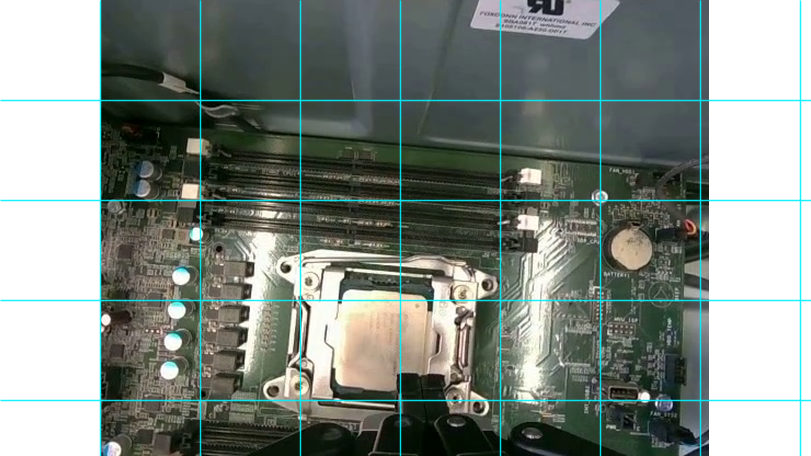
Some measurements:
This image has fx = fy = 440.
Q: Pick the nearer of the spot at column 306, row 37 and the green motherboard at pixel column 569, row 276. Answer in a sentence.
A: Depth-wise, of the spot at column 306, row 37 and the green motherboard at pixel column 569, row 276, the nearer is the spot at column 306, row 37.
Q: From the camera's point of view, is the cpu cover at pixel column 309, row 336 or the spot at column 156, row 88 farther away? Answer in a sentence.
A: Of the spot at column 156, row 88 and the cpu cover at pixel column 309, row 336, the more remote from the camera is the cpu cover at pixel column 309, row 336.
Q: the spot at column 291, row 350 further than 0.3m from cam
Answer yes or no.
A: No
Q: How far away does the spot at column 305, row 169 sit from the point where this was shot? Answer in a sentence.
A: The depth of the spot at column 305, row 169 is 0.203m.
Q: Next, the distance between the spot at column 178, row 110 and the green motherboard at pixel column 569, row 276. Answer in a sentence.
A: A straight line from the spot at column 178, row 110 to the green motherboard at pixel column 569, row 276 would be 0.195m long.
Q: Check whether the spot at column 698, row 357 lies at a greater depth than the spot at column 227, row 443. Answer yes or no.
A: Yes
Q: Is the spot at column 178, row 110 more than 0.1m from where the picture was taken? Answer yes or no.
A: Yes
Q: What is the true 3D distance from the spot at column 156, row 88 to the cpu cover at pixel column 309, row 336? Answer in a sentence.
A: Going straight from the spot at column 156, row 88 to the cpu cover at pixel column 309, row 336 covers 0.120m.
